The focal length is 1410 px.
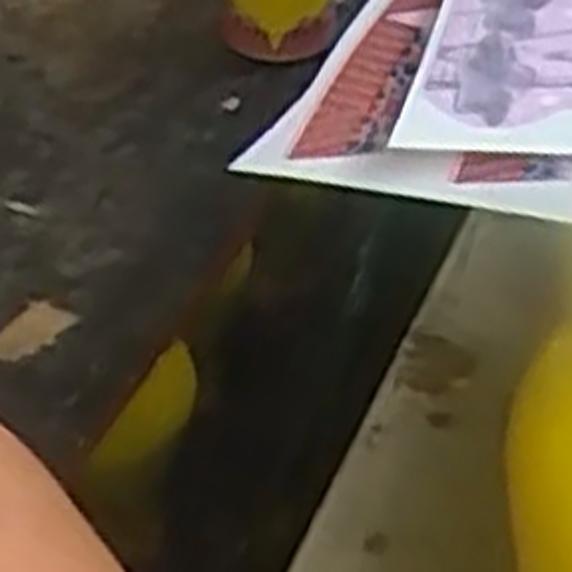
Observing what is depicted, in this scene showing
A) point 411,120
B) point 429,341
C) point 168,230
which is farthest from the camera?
point 168,230

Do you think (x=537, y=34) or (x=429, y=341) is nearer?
(x=537, y=34)

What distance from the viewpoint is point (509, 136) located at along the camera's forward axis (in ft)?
1.035

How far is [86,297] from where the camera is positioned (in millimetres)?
696

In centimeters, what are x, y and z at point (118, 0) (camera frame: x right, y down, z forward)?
(-10.8, -18.5, 90.2)

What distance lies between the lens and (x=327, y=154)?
1.099 ft

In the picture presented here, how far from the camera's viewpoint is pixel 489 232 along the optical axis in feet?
2.078

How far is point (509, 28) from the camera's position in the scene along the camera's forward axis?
355 mm

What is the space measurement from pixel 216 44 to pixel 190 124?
3.08 inches

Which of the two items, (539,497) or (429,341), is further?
(429,341)

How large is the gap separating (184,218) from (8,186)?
10.6cm

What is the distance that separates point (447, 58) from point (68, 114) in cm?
48.1

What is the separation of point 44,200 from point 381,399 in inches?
11.26

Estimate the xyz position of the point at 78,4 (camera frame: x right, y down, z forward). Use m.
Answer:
(-0.134, -0.182, 0.900)

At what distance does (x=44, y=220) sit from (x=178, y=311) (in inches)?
3.98

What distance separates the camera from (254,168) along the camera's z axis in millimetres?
342

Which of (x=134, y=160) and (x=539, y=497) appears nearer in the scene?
(x=539, y=497)

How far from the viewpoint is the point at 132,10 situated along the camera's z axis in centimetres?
89.1

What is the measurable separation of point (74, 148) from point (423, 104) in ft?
1.538

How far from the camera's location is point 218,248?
28.05 inches

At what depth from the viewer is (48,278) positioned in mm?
707

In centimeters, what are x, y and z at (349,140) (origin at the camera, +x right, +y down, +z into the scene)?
(1.5, -3.5, 34.3)

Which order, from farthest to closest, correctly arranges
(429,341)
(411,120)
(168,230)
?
(168,230), (429,341), (411,120)
